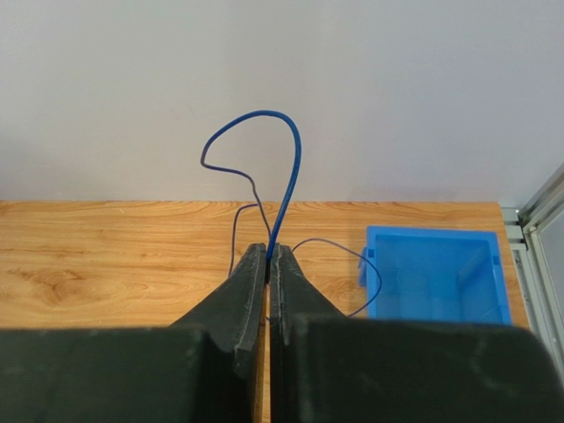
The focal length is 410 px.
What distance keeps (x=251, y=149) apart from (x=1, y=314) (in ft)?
1.491

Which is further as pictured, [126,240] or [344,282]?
[126,240]

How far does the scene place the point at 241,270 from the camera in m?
0.112

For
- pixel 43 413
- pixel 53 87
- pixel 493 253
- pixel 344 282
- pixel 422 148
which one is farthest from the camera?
pixel 344 282

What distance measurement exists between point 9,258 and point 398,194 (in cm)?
62.9

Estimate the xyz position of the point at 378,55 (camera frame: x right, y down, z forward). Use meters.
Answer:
(0.095, -0.154, 0.405)

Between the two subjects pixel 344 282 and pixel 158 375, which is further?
pixel 344 282

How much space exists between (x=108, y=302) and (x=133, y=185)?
0.600 ft

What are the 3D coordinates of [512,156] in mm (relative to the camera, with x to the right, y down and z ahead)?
(300, -72, 541)

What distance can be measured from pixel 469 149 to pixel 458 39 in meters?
0.185

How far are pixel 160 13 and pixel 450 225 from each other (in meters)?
0.494

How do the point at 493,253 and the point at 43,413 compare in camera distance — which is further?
the point at 493,253

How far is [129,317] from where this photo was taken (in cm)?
59.0

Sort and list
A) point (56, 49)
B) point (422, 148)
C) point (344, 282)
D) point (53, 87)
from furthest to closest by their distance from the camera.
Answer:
point (344, 282) > point (422, 148) > point (53, 87) > point (56, 49)

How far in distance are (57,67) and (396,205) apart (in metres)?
0.499

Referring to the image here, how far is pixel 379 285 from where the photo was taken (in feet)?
1.781

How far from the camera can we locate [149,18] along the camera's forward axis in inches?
14.66

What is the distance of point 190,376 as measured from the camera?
3.5 cm

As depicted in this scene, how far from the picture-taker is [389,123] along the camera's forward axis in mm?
492

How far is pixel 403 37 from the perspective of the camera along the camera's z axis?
0.384m

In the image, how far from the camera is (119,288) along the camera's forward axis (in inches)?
24.07

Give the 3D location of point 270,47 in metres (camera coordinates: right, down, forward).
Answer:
(-0.011, -0.162, 0.398)

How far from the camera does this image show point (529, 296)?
0.596 metres
